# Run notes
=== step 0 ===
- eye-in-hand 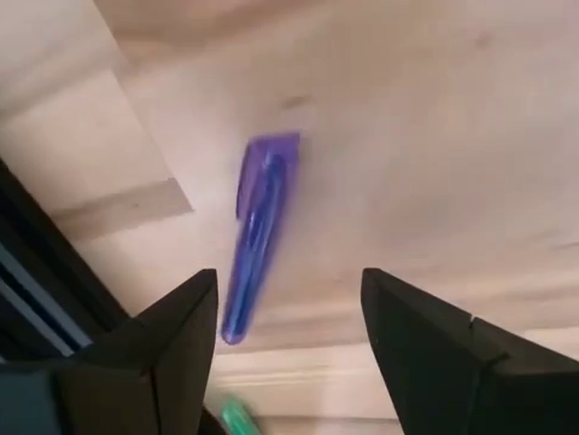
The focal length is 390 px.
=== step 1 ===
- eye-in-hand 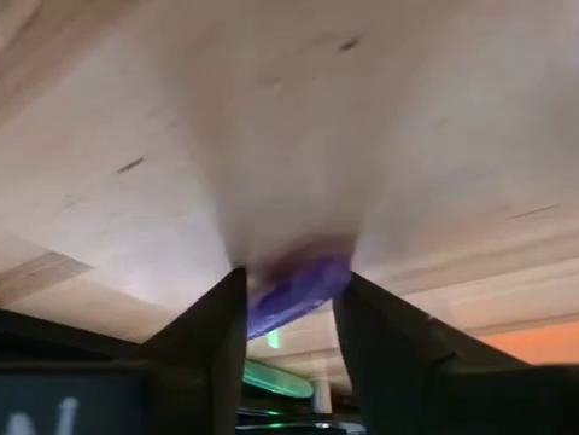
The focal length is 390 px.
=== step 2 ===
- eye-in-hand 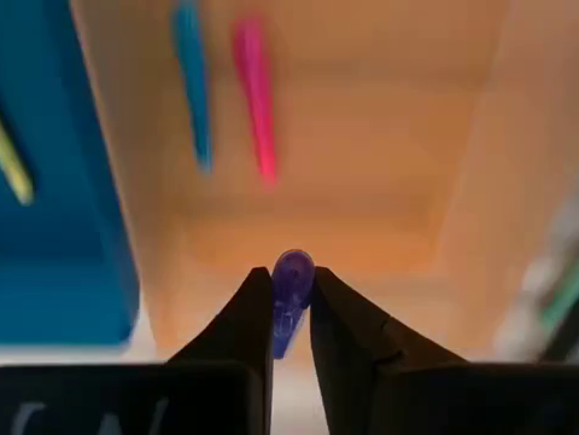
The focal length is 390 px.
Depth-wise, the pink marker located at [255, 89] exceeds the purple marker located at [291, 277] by 9.3 cm.
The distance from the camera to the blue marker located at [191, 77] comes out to 18.9 cm.
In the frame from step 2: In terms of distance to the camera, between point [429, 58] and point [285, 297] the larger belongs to point [429, 58].
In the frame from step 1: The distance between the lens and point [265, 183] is 7.3 cm.
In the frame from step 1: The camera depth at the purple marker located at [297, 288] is 10.5 cm.
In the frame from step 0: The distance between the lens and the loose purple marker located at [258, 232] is 11.3 cm.
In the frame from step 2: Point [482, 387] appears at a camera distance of 3.7 cm.
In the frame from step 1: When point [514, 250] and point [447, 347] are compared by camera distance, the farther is point [514, 250].
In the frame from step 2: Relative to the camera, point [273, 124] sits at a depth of 20.9 cm.
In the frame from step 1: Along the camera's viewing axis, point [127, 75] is 5.0 cm out.
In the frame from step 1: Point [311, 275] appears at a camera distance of 10.3 cm.
